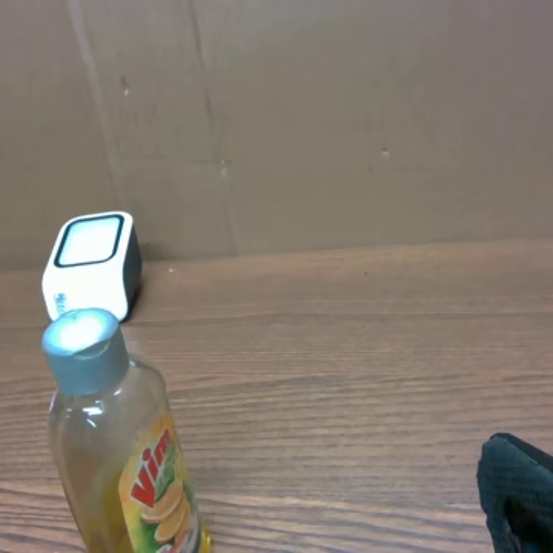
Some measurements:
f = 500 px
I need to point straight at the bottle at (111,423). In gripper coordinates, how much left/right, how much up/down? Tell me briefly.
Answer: Move 5 cm left and 7 cm down.
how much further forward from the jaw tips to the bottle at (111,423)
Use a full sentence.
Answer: Along the gripper's pointing direction, the bottle at (111,423) lies ahead of the fingertips by 9 cm.
